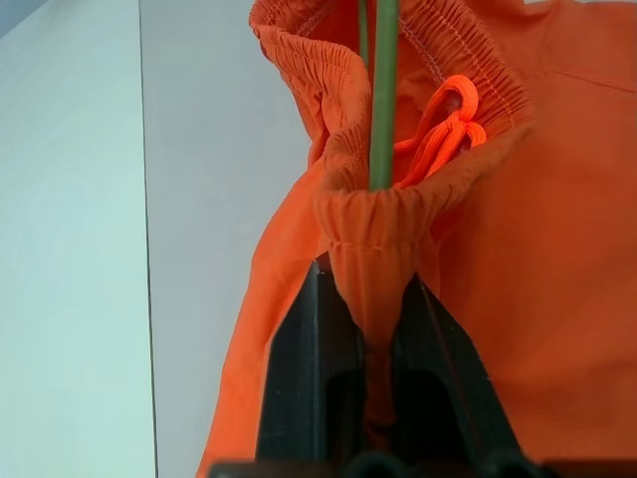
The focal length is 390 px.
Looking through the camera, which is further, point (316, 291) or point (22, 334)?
point (22, 334)

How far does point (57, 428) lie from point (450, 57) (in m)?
0.394

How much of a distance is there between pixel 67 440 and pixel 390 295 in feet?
1.197

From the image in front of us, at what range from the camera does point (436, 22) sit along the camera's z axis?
0.107 m

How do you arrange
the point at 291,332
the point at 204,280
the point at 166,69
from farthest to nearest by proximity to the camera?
1. the point at 166,69
2. the point at 204,280
3. the point at 291,332

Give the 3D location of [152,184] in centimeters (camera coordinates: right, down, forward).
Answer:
(-15.4, -5.1, 36.5)

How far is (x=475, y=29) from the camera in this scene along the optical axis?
0.338 feet

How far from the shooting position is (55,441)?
321mm

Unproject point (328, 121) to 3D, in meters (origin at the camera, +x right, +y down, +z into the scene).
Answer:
(0.003, -0.035, 0.117)

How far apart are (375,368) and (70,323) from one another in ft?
1.240

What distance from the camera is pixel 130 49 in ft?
1.511

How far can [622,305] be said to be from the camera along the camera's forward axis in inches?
5.33

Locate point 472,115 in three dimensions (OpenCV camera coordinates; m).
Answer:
(0.040, -0.032, 0.101)

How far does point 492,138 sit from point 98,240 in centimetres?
37.7

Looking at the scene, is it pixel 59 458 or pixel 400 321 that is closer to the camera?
pixel 400 321

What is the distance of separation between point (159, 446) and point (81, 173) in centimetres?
30.1

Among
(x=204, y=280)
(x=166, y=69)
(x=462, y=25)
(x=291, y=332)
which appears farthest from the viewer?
(x=166, y=69)

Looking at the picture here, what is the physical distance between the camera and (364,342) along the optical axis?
0.214 ft

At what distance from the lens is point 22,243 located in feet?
1.419

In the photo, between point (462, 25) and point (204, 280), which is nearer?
point (462, 25)

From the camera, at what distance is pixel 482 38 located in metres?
0.103

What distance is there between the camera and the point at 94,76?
1.570 feet

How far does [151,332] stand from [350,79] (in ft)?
0.918
